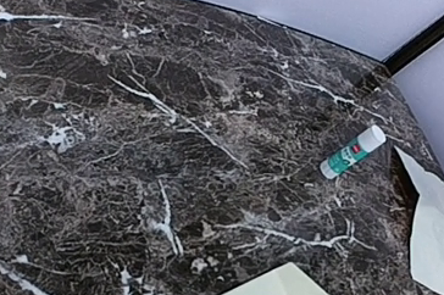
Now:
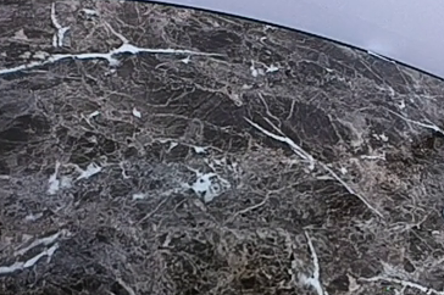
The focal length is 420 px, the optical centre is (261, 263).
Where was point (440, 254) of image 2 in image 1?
[313, 205]
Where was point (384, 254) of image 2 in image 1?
[246, 203]
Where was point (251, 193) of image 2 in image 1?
[106, 144]
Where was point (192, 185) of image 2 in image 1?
[47, 138]
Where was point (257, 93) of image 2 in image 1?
[126, 53]
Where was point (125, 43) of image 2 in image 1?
[1, 11]
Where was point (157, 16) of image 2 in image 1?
out of view
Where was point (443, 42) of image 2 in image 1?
[337, 7]
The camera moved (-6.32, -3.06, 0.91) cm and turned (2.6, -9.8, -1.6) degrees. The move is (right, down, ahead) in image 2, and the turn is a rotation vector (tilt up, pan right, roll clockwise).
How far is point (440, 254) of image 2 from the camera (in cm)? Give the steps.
Match in image 1: (313, 205)
Lens distortion: too large to triangulate
Estimated depth ≈ 44.3 cm
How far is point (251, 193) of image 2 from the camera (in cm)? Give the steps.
Match in image 1: (106, 144)
Lens distortion: too large to triangulate
Estimated depth ≈ 34.5 cm
